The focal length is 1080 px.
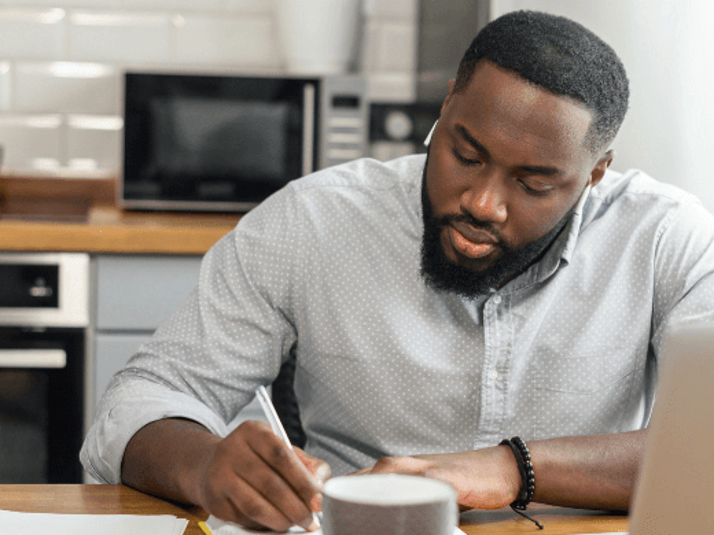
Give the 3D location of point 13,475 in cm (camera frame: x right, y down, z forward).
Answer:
(-66, 40, 211)

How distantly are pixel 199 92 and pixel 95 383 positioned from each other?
639mm

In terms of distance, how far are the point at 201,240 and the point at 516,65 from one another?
3.54 ft

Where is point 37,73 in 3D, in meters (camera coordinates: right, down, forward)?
(-0.76, -0.46, 2.62)

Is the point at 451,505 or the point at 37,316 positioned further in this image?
the point at 37,316

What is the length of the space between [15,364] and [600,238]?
121 cm

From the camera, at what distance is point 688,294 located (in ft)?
4.04

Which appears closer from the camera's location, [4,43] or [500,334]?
[500,334]

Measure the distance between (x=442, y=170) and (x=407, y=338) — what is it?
9.0 inches

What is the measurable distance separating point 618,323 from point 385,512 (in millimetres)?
732

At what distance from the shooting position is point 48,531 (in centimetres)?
86

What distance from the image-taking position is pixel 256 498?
84 cm

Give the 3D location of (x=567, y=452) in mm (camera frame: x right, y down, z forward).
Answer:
(198, 173, 1006)

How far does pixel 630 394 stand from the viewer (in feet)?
4.25

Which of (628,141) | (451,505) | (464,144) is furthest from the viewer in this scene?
(628,141)

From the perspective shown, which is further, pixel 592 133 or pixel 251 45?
pixel 251 45

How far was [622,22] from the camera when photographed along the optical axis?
2008 mm

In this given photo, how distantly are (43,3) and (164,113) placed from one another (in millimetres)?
560

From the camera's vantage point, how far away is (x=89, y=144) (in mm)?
2657

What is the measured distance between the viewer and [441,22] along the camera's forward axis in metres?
2.44

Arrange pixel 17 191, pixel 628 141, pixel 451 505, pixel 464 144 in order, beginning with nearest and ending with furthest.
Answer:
pixel 451 505 → pixel 464 144 → pixel 628 141 → pixel 17 191

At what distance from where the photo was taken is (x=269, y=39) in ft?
8.78

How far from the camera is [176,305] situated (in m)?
2.08
